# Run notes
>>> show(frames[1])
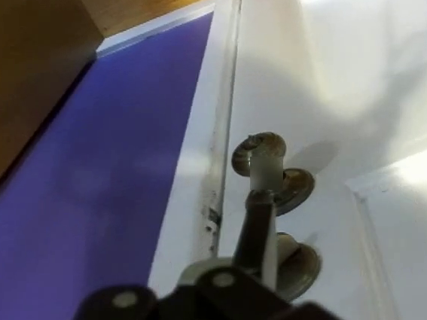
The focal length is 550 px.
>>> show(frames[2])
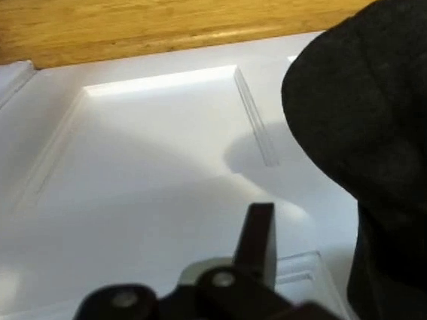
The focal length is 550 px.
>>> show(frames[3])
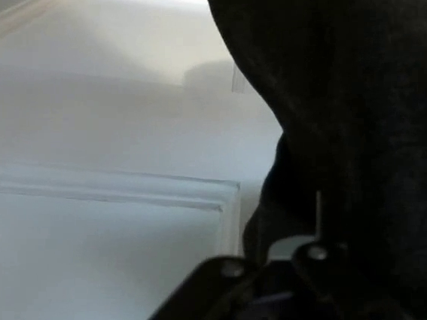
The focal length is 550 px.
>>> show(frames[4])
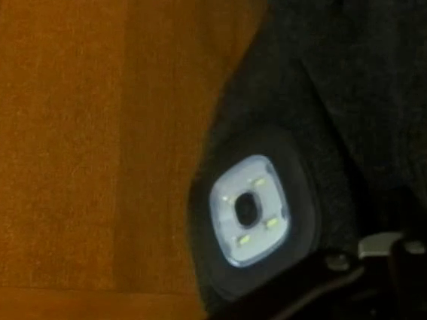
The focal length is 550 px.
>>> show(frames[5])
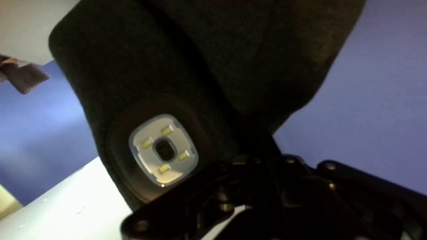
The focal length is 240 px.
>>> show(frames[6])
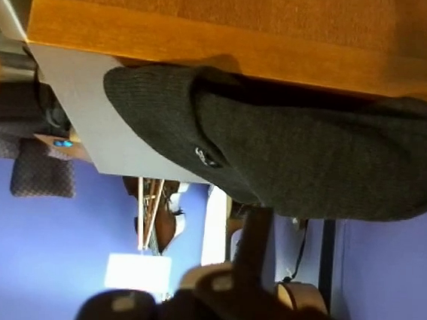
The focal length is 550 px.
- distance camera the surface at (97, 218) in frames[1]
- 0.655 m from the camera.
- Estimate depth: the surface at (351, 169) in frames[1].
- Around 0.509 m.
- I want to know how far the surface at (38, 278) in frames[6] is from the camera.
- About 4.897 m from the camera.
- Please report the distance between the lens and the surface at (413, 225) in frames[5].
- 0.088 m.
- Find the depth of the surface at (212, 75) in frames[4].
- The depth is 0.524 m.
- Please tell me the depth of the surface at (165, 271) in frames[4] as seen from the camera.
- 0.420 m, roughly.
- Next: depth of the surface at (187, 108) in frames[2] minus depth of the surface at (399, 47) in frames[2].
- That's about 0.687 m.
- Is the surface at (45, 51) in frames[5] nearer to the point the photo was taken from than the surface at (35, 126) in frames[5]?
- Yes.
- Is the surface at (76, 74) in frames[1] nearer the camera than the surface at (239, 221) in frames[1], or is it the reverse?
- Closer: the surface at (239, 221) in frames[1]
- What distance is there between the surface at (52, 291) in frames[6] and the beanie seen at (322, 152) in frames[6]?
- 4.900 m or so.
